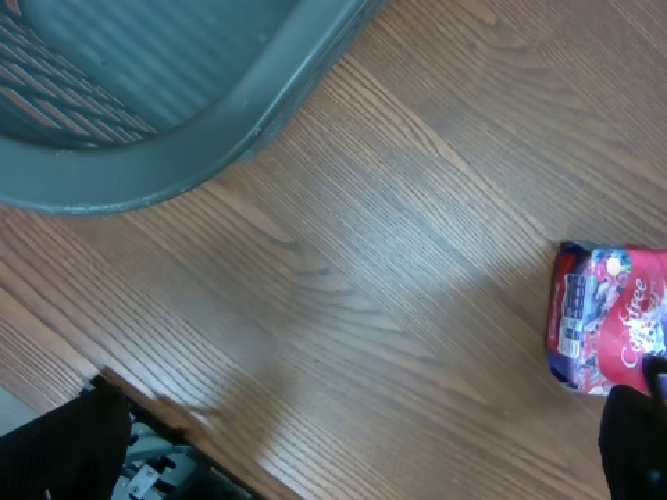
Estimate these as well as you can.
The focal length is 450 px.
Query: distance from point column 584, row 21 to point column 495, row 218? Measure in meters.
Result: 0.211 m
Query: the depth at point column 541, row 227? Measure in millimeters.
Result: 428 mm
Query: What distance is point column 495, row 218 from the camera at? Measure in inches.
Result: 16.7 in
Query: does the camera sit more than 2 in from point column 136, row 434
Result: Yep
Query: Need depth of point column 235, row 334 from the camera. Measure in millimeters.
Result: 419 mm
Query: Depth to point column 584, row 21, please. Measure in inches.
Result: 16.6 in
